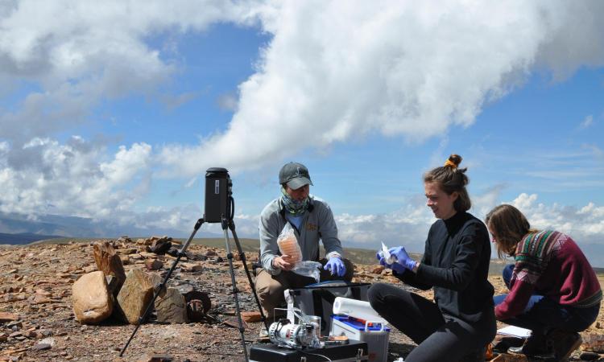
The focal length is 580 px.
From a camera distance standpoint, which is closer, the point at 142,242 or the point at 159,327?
the point at 159,327

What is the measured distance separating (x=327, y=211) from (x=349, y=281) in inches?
34.2

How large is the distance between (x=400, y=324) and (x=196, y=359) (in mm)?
2312

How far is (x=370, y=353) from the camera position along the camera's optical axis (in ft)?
18.3

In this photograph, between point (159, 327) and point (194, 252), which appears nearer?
point (159, 327)

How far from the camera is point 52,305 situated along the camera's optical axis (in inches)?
366

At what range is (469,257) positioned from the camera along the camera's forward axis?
15.2 ft

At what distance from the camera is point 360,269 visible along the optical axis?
16672 millimetres

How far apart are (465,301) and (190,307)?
4.45m

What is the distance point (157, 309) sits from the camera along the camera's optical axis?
26.0 ft

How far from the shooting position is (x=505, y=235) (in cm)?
582

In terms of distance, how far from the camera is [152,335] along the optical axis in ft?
23.7

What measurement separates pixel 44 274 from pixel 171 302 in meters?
6.31

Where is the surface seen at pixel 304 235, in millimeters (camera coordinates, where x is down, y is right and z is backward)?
(632, 23, -6773)

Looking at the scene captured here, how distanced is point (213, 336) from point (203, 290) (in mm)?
3597

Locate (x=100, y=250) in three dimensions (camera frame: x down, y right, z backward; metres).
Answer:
(1.10, -3.18, -9.17)

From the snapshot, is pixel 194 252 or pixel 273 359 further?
pixel 194 252

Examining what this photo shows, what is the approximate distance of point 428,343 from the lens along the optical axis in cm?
478

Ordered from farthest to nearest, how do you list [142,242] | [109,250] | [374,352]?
1. [142,242]
2. [109,250]
3. [374,352]

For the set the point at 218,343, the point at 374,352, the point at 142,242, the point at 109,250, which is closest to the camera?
the point at 374,352

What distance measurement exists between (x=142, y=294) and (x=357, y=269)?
977cm

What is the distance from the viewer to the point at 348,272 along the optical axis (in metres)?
6.80

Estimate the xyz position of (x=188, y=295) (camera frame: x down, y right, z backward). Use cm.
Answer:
(163, -161, -827)
